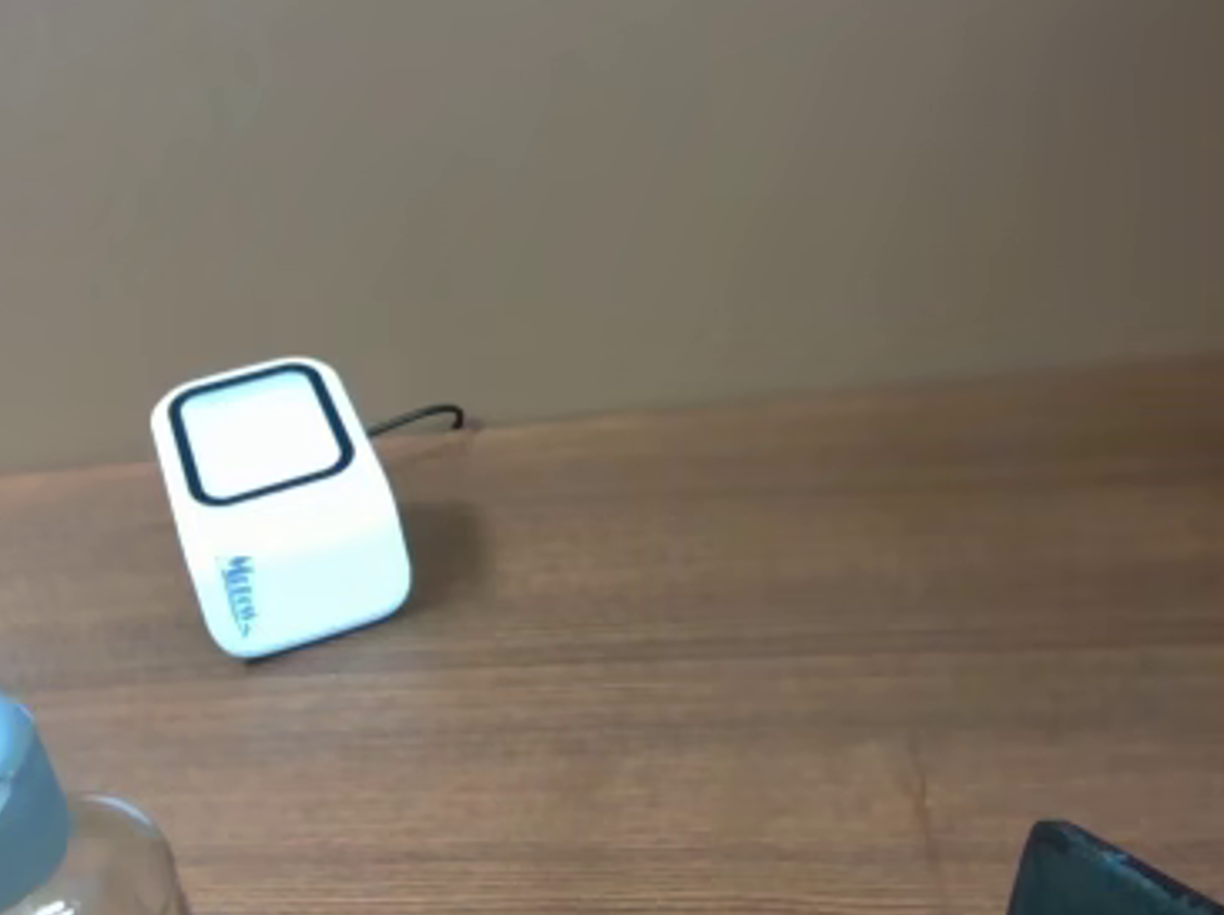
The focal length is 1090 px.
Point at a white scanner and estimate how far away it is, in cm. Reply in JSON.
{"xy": [283, 507], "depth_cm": 45.1}
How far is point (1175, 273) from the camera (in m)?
0.553
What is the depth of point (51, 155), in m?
0.590
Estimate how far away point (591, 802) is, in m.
0.355
